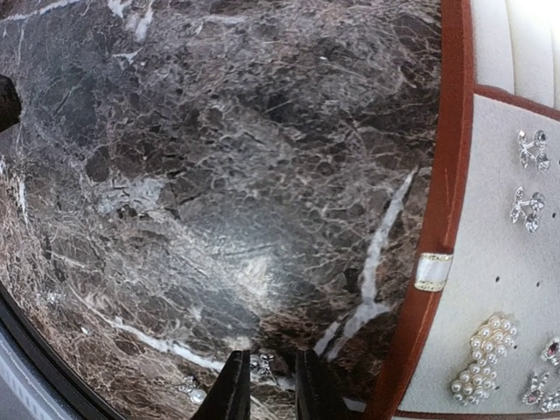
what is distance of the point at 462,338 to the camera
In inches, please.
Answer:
~2.5 in
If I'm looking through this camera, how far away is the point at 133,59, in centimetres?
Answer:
~11.0 cm
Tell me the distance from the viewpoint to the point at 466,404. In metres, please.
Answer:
~0.062 m
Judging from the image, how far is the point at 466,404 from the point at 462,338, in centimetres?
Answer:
~2.4 cm
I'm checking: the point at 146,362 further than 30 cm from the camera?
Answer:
No
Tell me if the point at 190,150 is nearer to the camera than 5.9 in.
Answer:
Yes
